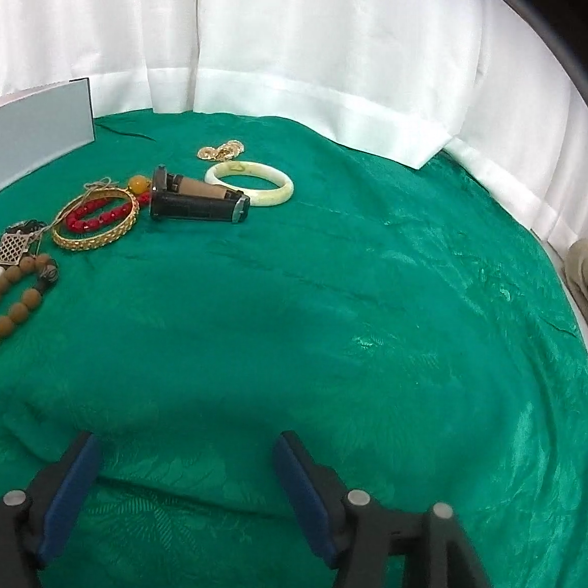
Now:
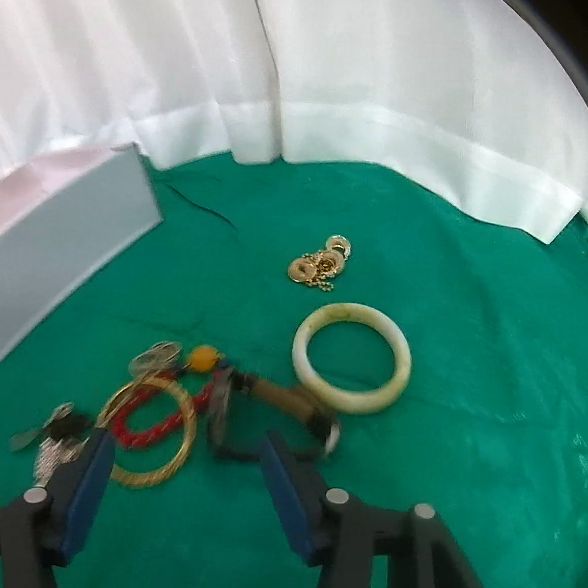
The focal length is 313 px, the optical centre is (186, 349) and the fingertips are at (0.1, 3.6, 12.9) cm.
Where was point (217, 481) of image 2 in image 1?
[157, 232]
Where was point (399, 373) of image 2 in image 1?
[284, 186]
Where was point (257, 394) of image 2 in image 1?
[183, 188]
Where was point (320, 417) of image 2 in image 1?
[230, 193]
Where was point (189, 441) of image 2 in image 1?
[134, 213]
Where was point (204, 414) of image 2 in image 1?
[144, 205]
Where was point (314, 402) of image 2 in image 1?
[225, 189]
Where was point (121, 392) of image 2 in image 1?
[75, 200]
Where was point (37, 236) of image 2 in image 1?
[8, 124]
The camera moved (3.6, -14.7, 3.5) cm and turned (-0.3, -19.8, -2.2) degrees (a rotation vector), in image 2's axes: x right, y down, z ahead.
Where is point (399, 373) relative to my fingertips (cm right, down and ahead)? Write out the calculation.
Same point in image 1: (284, 186)
Lens distortion: too large to triangulate
Estimated depth ≈ 14.8 cm
Right of the camera ≈ 12.2 cm
Down from the camera ≈ 1.3 cm
From the fingertips = (right, down, depth) - fingertips = (12.2, 1.3, 14.8) - (0.1, 3.6, 12.9) = (12.1, -2.3, 1.9) cm
Between the fingers? no
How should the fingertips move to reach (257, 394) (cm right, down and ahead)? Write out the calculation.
Same point in image 1: (183, 188)
Lens distortion: too large to triangulate
Estimated depth ≈ 16.4 cm
Right of the camera ≈ 3.9 cm
Down from the camera ≈ 2.4 cm
From the fingertips = (right, down, depth) - fingertips = (3.9, 2.4, 16.4) - (0.1, 3.6, 12.9) = (3.8, -1.2, 3.5) cm
Between the fingers? no
